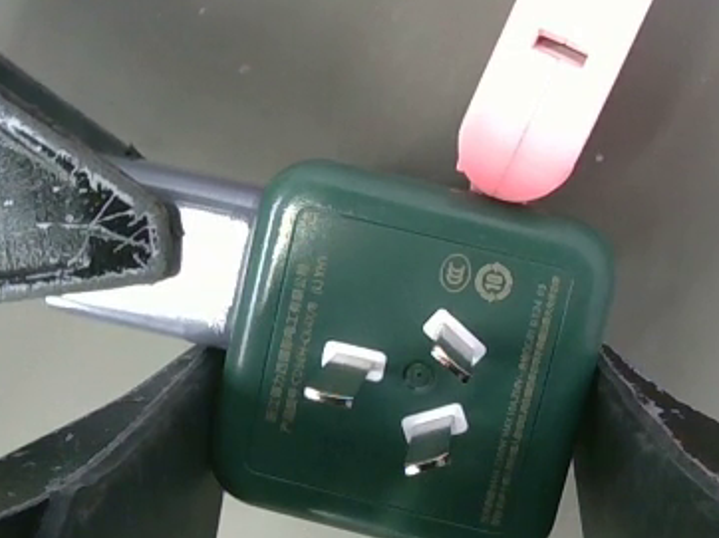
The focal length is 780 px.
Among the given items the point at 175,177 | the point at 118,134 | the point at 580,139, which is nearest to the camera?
the point at 580,139

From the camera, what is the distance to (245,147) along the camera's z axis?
0.631ft

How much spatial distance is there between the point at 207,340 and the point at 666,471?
76 mm

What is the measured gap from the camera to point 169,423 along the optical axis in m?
0.106

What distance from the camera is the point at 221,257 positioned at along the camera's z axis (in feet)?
0.422

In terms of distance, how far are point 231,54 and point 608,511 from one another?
135 mm

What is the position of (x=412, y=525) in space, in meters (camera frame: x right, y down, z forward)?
(0.008, 0.040, 0.122)

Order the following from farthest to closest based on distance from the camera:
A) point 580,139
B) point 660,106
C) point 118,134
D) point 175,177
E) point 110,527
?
point 118,134
point 660,106
point 175,177
point 580,139
point 110,527

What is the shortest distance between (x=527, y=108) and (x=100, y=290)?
75 millimetres

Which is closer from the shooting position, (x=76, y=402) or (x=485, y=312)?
(x=485, y=312)

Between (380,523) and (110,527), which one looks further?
(380,523)

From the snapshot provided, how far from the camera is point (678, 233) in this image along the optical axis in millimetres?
160

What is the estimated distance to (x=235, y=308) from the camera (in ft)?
0.410

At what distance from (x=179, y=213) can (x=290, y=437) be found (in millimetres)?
40

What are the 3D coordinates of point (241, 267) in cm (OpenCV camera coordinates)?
(-1.9, 0.0, 12.8)

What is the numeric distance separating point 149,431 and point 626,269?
0.355ft

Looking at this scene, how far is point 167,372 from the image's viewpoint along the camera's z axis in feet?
0.407

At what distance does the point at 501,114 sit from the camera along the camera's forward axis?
10.9 cm

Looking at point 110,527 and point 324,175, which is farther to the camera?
point 324,175

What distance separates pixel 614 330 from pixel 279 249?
8.4cm

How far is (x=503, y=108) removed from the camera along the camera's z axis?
10.8 centimetres

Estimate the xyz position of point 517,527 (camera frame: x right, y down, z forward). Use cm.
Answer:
(2.5, 4.0, 12.0)

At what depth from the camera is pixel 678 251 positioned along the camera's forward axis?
0.161m
